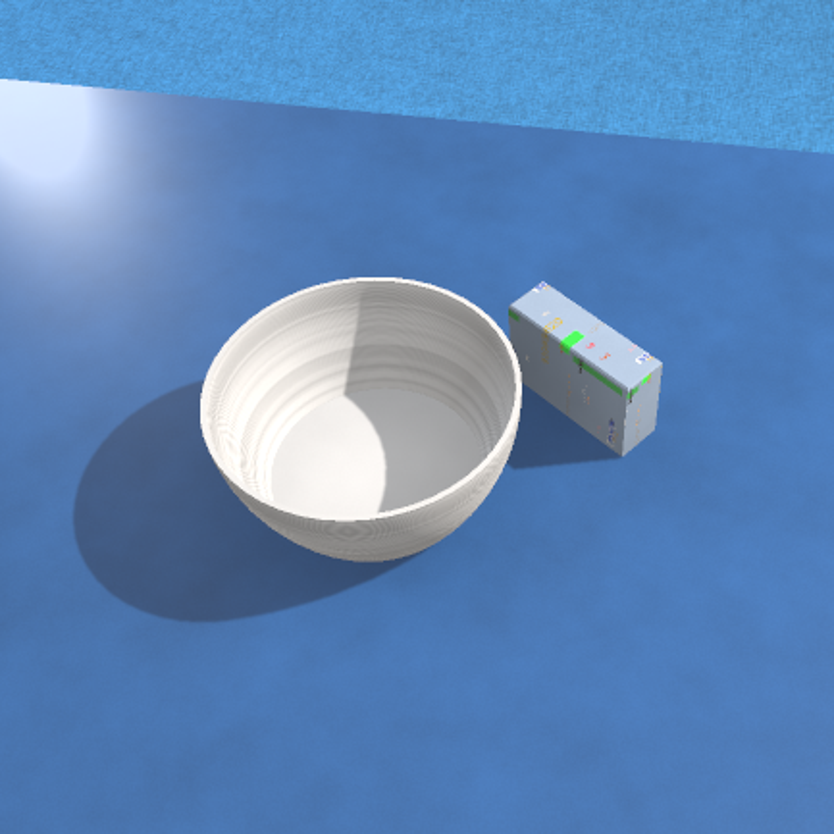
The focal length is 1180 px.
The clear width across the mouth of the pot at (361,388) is 11.2 centimeters.
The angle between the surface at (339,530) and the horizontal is 85°.
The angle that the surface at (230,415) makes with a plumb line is 14°.
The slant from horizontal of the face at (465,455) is 0°.
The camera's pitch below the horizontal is 50°.
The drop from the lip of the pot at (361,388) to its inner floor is 4.7 centimeters.
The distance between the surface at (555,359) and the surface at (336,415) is 9.4 centimeters.
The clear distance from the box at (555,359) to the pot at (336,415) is 1.6 centimeters.
